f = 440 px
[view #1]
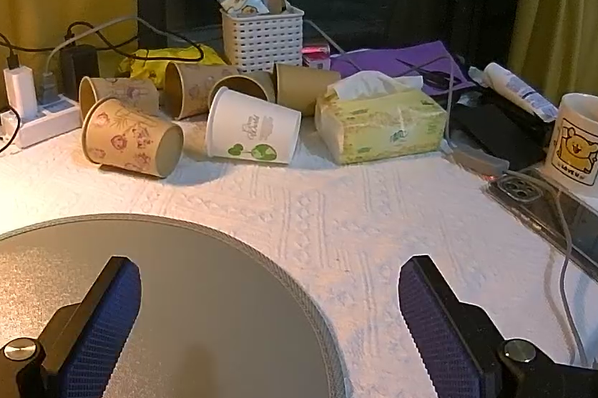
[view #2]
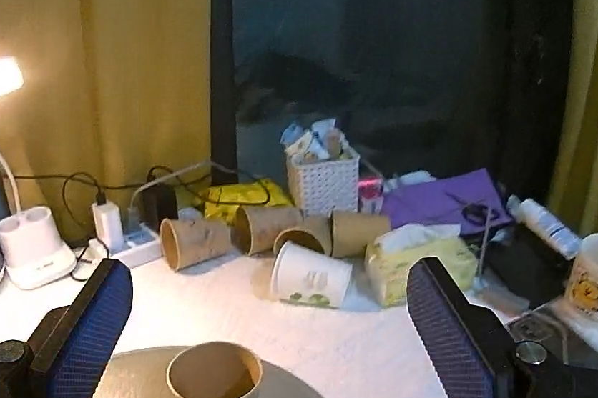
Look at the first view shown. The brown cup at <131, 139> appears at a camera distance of 394 mm.
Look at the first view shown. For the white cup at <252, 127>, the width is 87 mm.
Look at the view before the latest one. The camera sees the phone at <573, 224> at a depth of 321 mm.
